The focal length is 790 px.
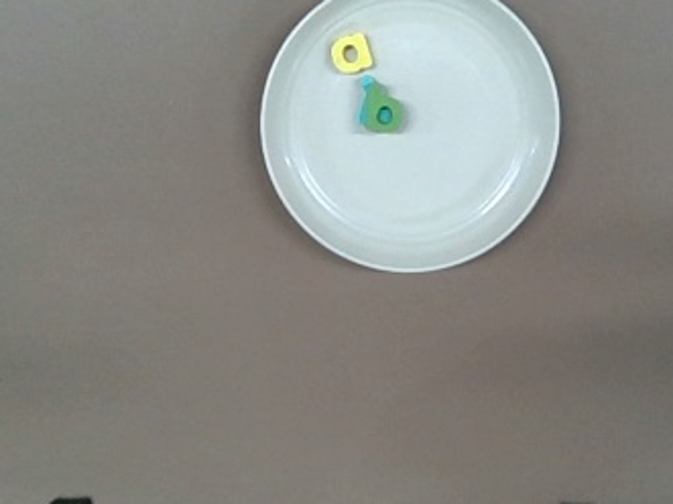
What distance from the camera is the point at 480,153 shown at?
21.27 inches

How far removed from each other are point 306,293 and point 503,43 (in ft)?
0.735

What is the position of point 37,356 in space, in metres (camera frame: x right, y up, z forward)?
(-0.223, -0.078, 0.603)

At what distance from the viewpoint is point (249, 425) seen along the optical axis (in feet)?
1.995

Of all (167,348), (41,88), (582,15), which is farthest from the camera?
(167,348)

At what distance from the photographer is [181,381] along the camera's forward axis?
0.602m

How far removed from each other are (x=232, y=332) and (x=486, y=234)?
20.0 cm

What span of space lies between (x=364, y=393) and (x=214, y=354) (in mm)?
116

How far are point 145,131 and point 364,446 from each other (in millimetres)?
285

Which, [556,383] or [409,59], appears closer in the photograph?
[409,59]

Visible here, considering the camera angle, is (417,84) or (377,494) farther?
(377,494)

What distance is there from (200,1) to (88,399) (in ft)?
1.007

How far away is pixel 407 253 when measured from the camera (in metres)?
0.551

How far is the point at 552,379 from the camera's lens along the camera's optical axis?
58.5 cm

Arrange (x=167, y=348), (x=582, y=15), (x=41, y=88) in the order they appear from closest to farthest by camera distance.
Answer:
(x=582, y=15), (x=41, y=88), (x=167, y=348)

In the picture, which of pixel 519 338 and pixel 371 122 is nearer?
pixel 371 122

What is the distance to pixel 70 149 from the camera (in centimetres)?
56.2

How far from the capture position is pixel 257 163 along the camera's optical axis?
0.557m

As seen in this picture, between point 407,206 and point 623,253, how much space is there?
16.0 cm

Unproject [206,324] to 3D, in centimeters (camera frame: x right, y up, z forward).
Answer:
(-9.5, -5.3, 59.0)

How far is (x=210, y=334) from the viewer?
23.29 inches

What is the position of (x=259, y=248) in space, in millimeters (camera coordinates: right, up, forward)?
(-55, 2, 573)

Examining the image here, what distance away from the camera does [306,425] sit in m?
0.606
